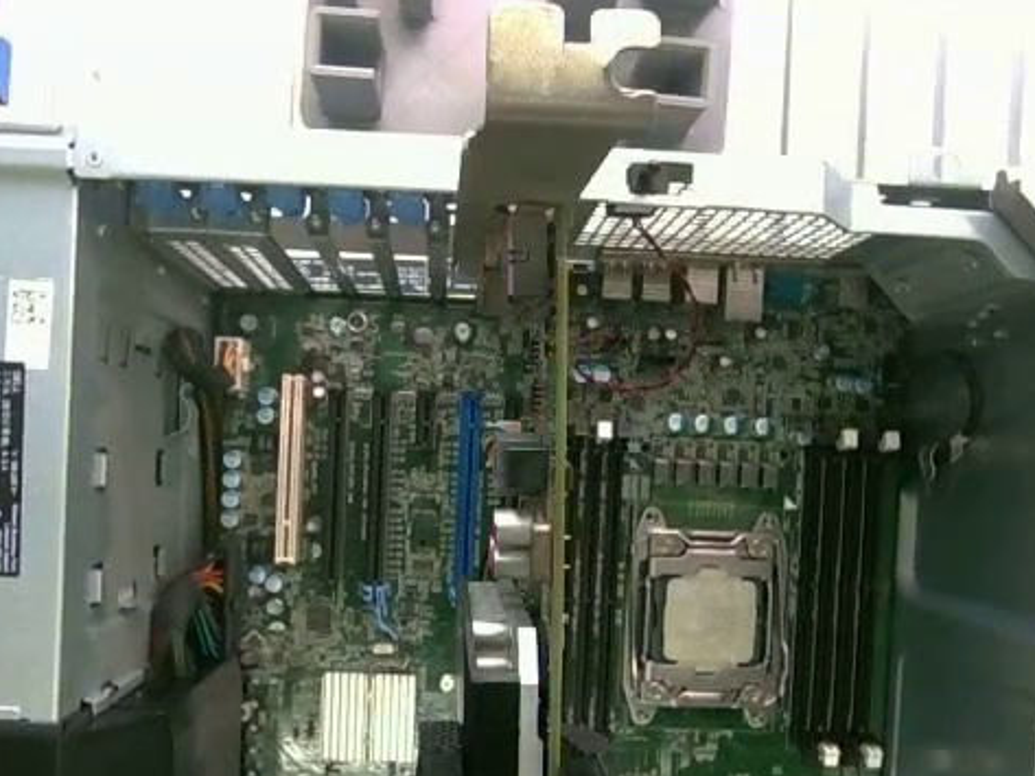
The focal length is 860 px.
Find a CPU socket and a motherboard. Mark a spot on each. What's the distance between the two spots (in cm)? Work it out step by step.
CPU socket: at (703, 621), depth ≈ 40.2 cm
Motherboard: at (727, 525), depth ≈ 40.7 cm
Difference in the image plane ≈ 4.6 cm
Depth difference = 40.7 − 40.2 = 0.5 cm
Distance = √(difference in the image plane² + depth difference²) = √(4.6² + 0.5²) = 4.6 cm
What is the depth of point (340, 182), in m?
0.253
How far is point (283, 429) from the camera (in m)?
0.388
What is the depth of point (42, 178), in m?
0.254
